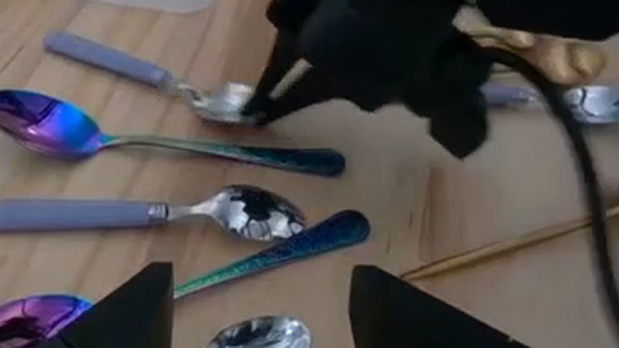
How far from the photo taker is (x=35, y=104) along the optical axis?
0.309m

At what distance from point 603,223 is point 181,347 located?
24.0cm

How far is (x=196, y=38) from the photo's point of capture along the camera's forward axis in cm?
40.6

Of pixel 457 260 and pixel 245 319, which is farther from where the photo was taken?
pixel 457 260

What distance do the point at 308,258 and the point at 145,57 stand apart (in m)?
0.183

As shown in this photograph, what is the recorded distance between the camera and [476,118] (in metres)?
0.308

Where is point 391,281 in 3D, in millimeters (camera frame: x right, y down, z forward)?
(13, 18, 99)

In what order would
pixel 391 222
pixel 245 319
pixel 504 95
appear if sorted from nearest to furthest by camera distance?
pixel 245 319 < pixel 391 222 < pixel 504 95

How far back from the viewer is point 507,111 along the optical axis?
15.89 inches

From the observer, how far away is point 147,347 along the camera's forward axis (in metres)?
0.075

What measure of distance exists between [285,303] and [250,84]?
159 mm

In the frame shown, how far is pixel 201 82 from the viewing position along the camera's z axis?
377 millimetres

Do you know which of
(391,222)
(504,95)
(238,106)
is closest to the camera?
(391,222)

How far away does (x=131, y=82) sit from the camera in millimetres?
367

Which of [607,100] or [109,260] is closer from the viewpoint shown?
[109,260]

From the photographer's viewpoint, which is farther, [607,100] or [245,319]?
[607,100]

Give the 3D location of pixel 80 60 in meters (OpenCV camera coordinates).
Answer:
(-0.151, -0.075, 0.371)

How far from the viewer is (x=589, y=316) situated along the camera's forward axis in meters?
0.309

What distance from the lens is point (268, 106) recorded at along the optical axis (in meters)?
0.341

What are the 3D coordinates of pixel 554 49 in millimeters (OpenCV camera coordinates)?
(165, -85, 435)

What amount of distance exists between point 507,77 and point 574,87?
0.138ft

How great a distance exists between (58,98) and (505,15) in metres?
0.237

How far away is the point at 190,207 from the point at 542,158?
0.710ft
